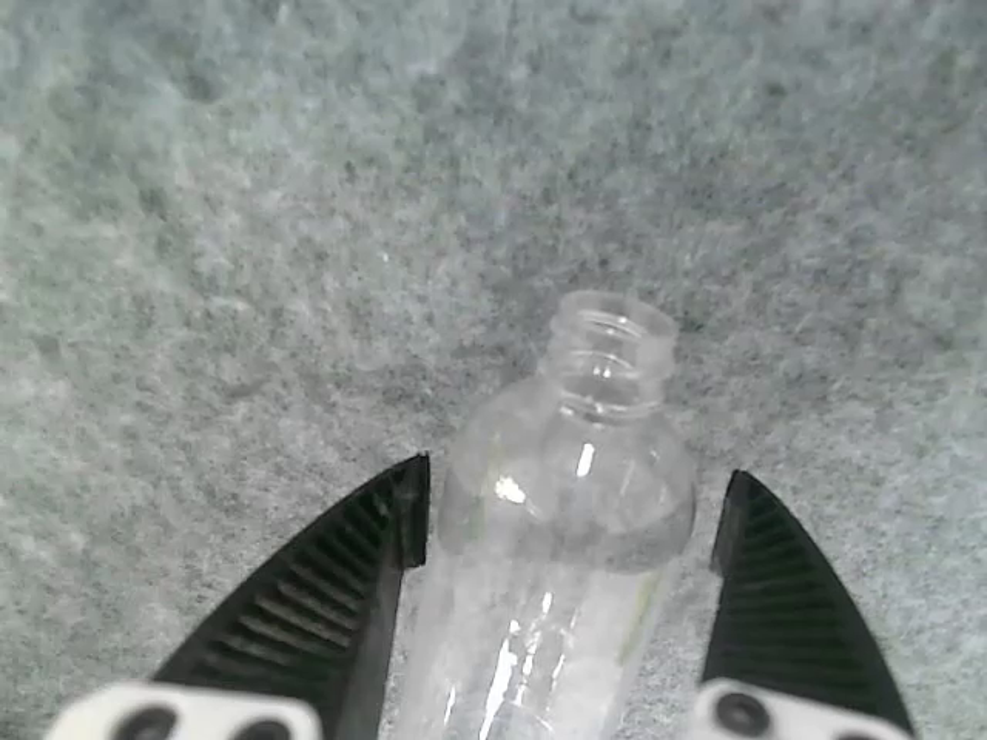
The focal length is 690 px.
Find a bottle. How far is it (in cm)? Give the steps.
Location: (566, 507)
Opposite edges: (440, 503), (681, 551)
Apparent size = sqrt((681 - 440)^2 + (551 - 503)^2) = 246 px
True size: about 4.9 cm
Distance = focal length * true size / apparent size = 690 * 4.9 / 246 = 13.7 cm
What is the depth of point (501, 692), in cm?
15.3
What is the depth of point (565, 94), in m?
0.109
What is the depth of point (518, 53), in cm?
10.7
